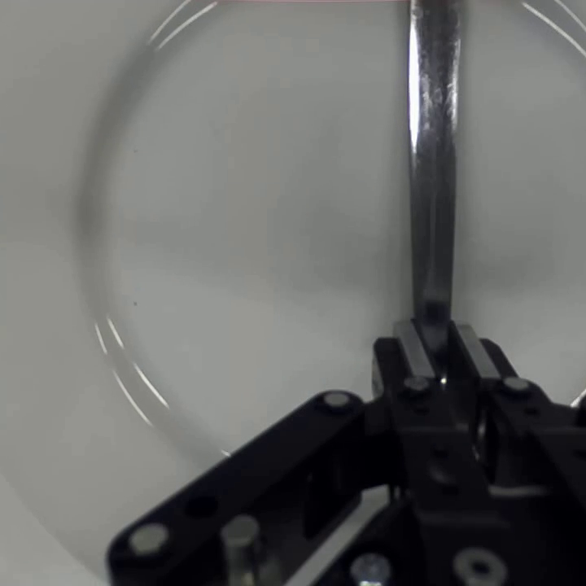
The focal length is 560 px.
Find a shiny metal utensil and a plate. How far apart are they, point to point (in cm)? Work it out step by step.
Shiny metal utensil: at (435, 162), depth ≈ 16.9 cm
Plate: at (14, 203), depth ≈ 17.7 cm
Gap across the image ≈ 13.2 cm
Depth gap = 17.7 − 16.9 = 0.8 cm
Distance = √(gap across the image² + depth gap²) = √(13.2² + 0.8²) = 13.2 cm
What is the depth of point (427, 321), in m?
0.169
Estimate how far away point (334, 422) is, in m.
0.114
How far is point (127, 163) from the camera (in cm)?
17.8
